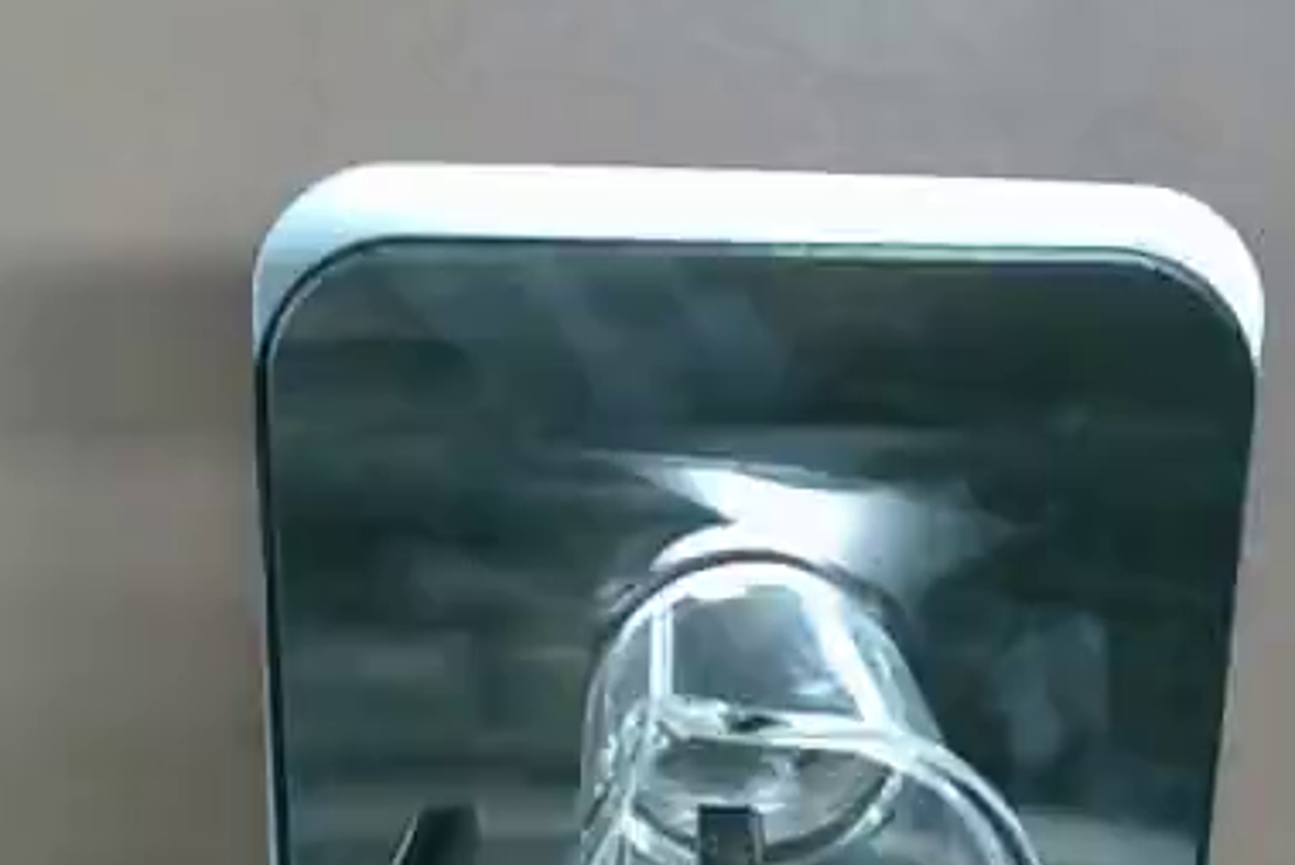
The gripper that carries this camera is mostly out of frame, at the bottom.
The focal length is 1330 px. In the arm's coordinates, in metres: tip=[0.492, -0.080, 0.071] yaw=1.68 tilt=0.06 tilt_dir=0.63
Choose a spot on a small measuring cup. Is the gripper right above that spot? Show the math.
Small measuring cup: pixel (770, 770)
Going straight down, the gripper lands at: (596, 830)
Gap right in the image ≈ 0.023 m
Gap up in the image ≈ 0.006 m
Image right, in the arm's axes = (cos(yaw), sin(yaw)) = (cos(1.68), sin(1.68)) = (-0.109, 0.994)
Image up, in the arm's axes = (-sin(yaw), cos(yaw)) = (-0.994, -0.109)
Move = gap right × image right + gap up × image up = 0.023 × (-0.109, 0.994) + 0.006 × (-0.994, -0.109) = (-0.008, 0.022) m
New position = tip + move = (0.492, -0.080) + (-0.008, 0.022) = (0.484, -0.058) m
Length of the move = √((-0.008)² + 0.022²) = 0.023 m
Lined up (within 0.02 m)? 0.023 ≥ 0.02, so no
